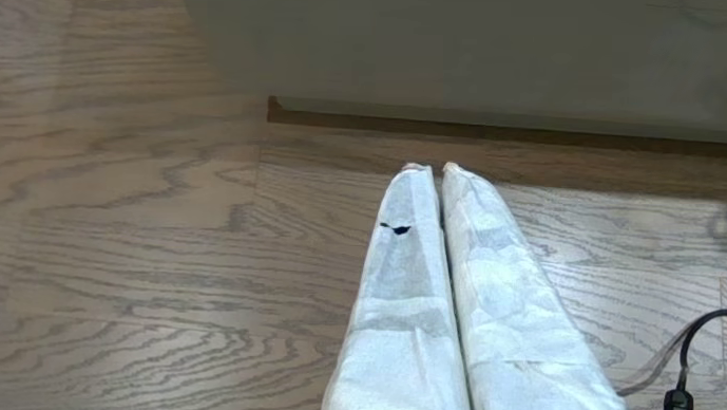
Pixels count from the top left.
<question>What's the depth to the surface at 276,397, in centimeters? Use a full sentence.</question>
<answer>The surface at 276,397 has a depth from the camera of 85.4 centimeters.</answer>
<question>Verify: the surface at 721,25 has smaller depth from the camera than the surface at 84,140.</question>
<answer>Yep</answer>
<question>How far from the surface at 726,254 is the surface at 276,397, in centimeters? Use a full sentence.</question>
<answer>The 3D distance between the surface at 276,397 and the surface at 726,254 comes to 61.4 centimeters.</answer>
